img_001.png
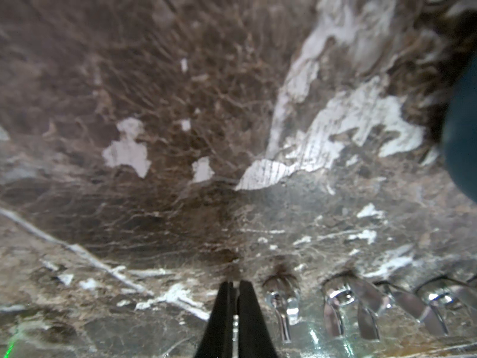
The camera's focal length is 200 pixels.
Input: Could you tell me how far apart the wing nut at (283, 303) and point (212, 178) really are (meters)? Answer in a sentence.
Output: That's roughly 0.083 m.
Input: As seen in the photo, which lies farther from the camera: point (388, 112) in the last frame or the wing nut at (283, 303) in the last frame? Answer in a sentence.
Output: The wing nut at (283, 303) in the last frame is the farther one.
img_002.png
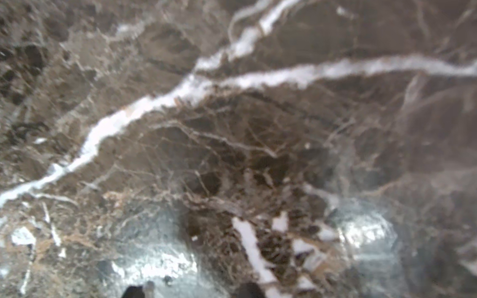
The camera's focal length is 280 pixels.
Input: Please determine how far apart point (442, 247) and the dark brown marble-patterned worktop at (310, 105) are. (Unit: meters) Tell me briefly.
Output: Close to 0.061 m.
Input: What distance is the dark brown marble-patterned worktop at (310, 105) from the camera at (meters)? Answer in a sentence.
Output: Its depth is about 0.105 m.
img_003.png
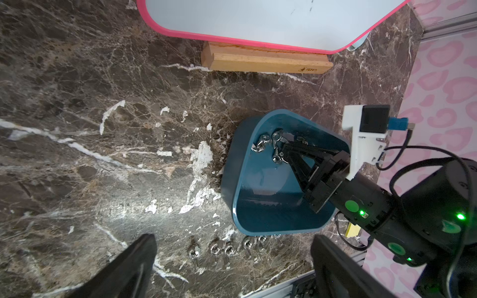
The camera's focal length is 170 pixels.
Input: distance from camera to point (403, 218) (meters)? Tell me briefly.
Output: 0.181 m from the camera.
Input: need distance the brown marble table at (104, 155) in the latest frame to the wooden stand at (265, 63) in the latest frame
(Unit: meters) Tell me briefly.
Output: About 0.205 m, straight-line.
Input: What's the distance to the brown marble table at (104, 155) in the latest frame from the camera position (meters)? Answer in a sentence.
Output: The depth is 0.184 m.
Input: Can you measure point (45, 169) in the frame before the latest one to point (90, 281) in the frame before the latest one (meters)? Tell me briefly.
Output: Approximately 0.054 m.
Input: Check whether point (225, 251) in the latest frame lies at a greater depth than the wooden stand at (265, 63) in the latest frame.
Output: Yes
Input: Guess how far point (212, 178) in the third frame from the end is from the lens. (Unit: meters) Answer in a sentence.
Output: I'd say 0.071 m.
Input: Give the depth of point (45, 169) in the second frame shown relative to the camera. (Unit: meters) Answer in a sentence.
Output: It's roughly 0.118 m from the lens.
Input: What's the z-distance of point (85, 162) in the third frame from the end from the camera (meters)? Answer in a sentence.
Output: Its depth is about 0.064 m.
